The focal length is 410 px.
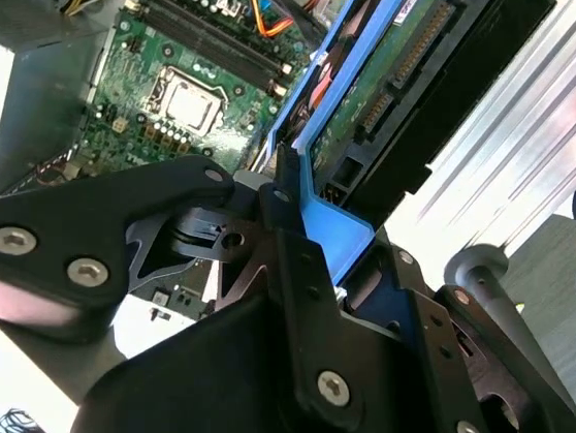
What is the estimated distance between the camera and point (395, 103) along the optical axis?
0.119 metres

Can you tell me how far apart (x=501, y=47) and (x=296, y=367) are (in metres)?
0.100

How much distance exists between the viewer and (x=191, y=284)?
0.390 m

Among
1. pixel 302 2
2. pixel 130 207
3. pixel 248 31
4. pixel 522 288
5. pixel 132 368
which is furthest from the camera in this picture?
pixel 522 288

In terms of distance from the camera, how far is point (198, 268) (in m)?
0.421

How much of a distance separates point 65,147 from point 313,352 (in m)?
0.443

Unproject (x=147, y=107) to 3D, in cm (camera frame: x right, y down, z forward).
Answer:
(-14.1, -10.9, 41.1)

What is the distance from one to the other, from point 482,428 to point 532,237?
64.09 inches

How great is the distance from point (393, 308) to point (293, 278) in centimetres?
3.6

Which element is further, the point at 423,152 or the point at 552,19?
the point at 552,19

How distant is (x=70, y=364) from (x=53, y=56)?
1.041ft

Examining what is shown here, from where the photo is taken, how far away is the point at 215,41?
14.79 inches

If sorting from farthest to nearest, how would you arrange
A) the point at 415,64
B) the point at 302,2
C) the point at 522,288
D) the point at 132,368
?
1. the point at 522,288
2. the point at 302,2
3. the point at 415,64
4. the point at 132,368

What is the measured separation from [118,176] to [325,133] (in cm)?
8.3

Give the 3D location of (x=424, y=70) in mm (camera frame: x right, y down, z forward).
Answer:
(39, -41, 114)

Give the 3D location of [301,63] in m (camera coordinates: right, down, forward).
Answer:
(0.013, -0.145, 0.388)

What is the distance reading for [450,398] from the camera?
7.4cm

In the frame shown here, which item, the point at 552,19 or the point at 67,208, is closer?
the point at 67,208

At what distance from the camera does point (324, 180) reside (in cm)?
13.3

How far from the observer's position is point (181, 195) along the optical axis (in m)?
0.095

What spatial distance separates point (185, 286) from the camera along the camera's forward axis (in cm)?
38.2

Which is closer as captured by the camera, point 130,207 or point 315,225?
point 130,207

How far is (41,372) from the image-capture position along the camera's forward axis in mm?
61
